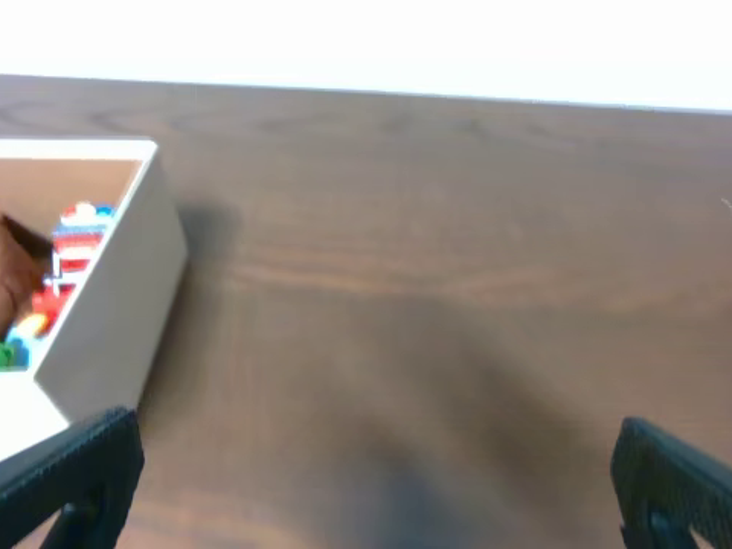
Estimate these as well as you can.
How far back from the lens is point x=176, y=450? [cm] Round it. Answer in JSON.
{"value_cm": 28}
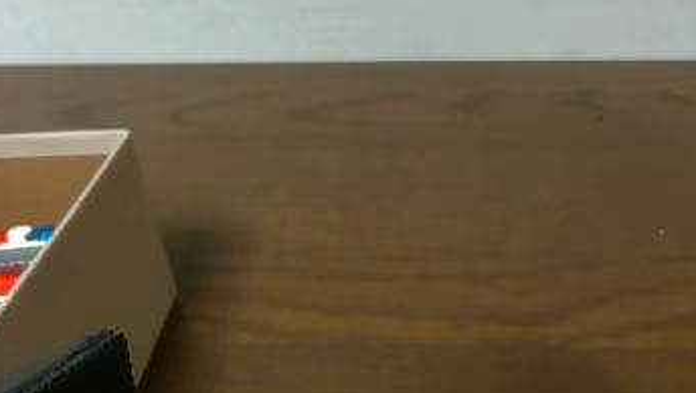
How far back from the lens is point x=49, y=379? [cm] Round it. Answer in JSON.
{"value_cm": 9}
